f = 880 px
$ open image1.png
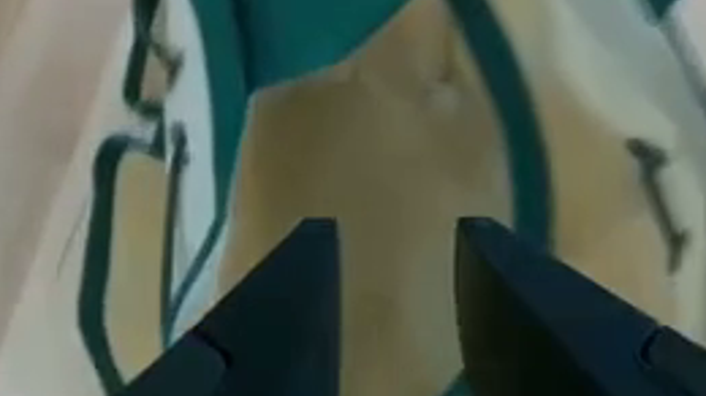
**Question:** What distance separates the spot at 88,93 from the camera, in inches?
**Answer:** Roughly 13.3 inches from the viewpoint.

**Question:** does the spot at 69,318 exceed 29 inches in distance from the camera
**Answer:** No

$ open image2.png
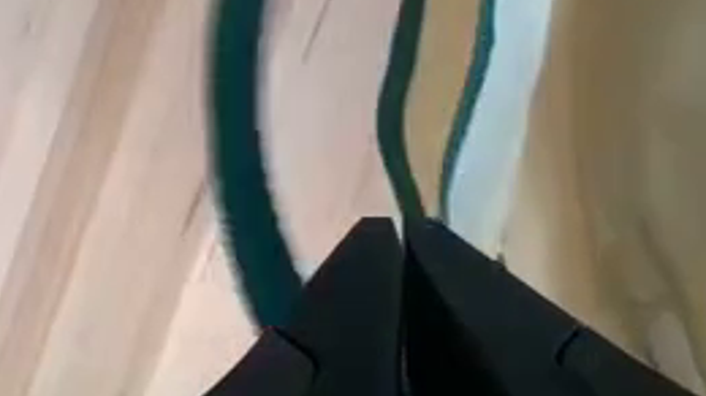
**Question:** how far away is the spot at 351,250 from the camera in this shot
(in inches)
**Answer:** About 3.7 inches.

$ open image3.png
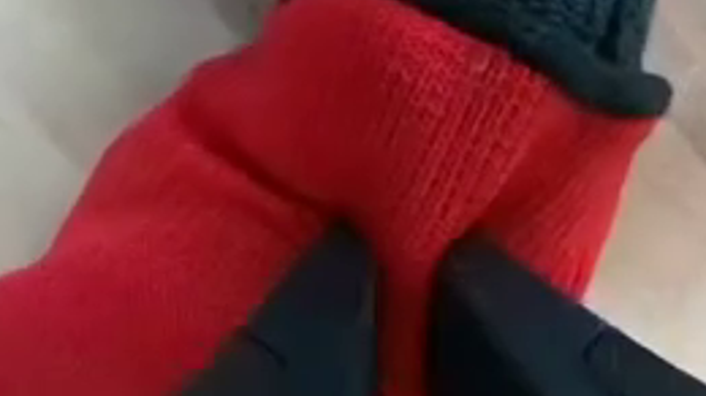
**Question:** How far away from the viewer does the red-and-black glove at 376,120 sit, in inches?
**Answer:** Maybe 3.7 inches.

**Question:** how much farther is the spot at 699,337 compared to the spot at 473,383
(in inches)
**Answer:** Roughly 2.9 inches.

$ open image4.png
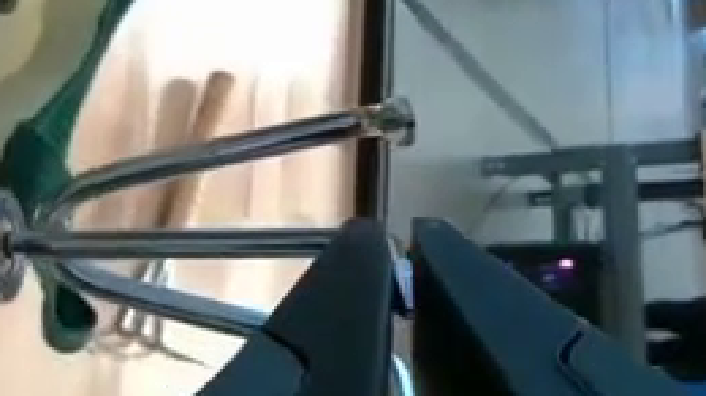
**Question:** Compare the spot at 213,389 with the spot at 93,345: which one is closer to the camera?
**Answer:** That's the spot at 213,389.

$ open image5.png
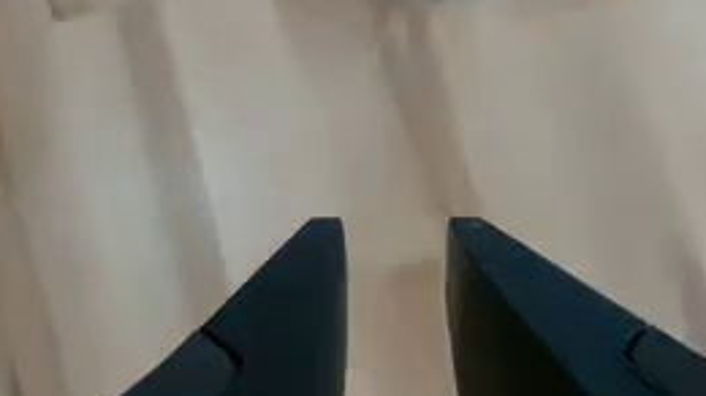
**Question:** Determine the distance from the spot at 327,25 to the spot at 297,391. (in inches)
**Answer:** I get 11.6 inches.

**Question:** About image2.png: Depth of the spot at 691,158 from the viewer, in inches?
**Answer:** I'd estimate 9.8 inches.

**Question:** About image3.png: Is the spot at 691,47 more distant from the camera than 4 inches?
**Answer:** Yes

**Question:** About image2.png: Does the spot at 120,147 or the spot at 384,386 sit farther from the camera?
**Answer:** The spot at 120,147, it's more distant.

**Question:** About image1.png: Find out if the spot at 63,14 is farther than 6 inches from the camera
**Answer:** Yes

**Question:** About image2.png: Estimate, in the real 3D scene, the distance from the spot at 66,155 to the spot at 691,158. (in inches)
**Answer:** I get 8.3 inches.

